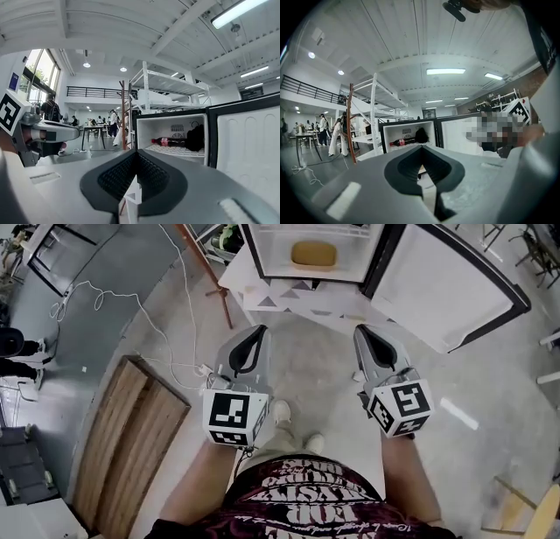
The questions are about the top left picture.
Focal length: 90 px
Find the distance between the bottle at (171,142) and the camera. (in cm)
53.7 cm from the camera.
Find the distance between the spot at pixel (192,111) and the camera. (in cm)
35.4 cm from the camera.
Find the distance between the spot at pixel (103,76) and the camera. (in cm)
620.9 cm from the camera.
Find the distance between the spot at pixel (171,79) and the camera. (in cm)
133.7 cm from the camera.
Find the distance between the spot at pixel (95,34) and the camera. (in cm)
128.8 cm from the camera.
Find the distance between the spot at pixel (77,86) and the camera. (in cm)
563.0 cm from the camera.
